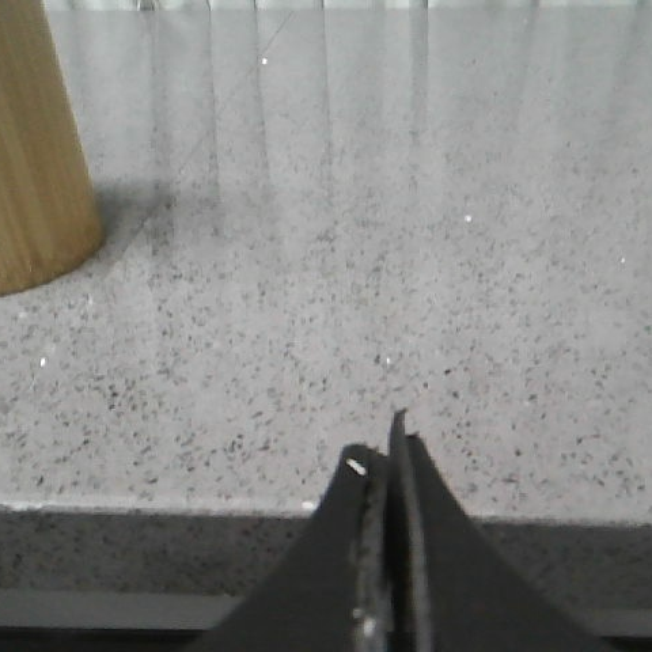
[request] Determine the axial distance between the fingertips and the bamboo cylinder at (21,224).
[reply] Around 14.7 cm to go.
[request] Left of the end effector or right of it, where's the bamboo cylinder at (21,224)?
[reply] Left, that's it.
